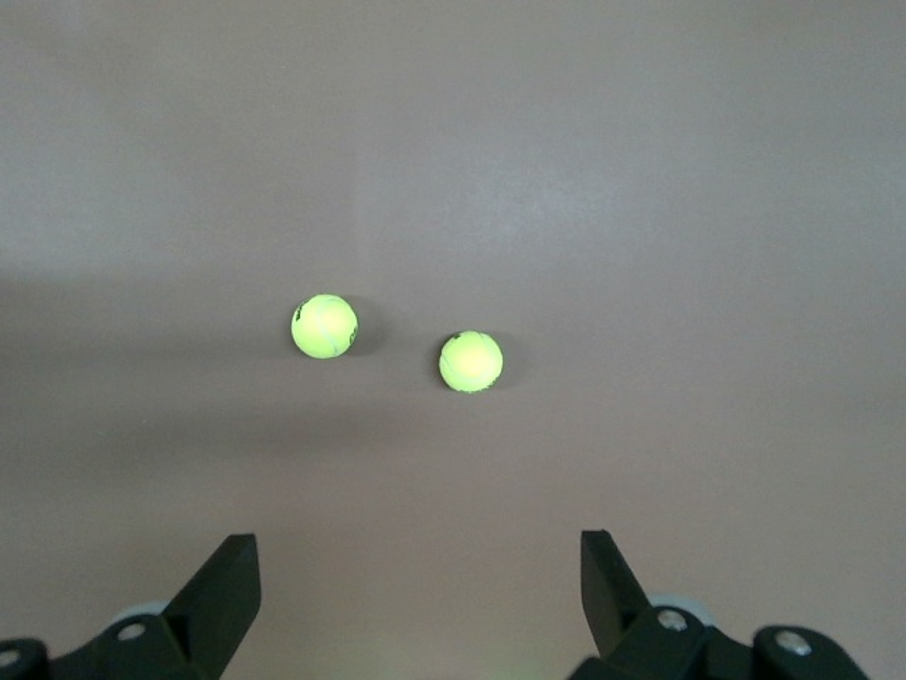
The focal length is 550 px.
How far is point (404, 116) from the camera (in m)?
0.58
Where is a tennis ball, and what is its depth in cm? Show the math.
Pixel: (326, 325)
Edge pixels: (290, 326), (357, 326)
Size in the image = 357 − 290 = 67 px
Real size ≈ 6.7 cm
Distance from the camera = focal length × real size ÷ size in the image = 550 × 6.7 ÷ 67 = 55.0 cm
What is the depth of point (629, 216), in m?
0.61
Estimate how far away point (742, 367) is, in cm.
63.8
